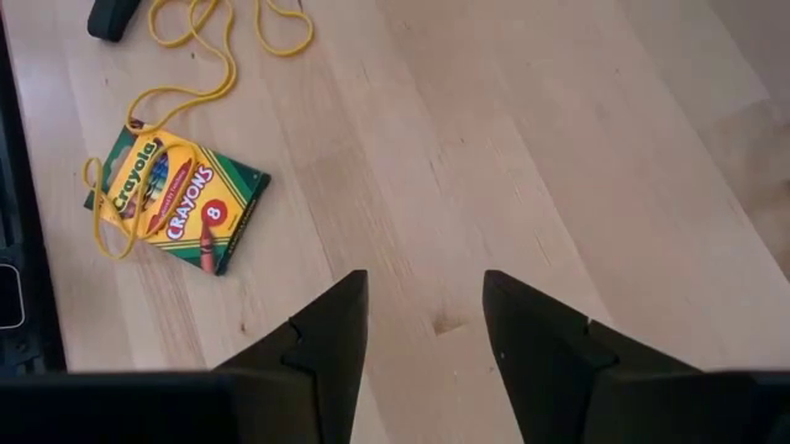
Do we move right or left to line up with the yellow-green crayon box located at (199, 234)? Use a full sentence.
To grasp the yellow-green crayon box, the jaws have to slide left.
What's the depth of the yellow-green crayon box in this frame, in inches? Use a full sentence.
Measured from the camera, the yellow-green crayon box is 10 inches away.
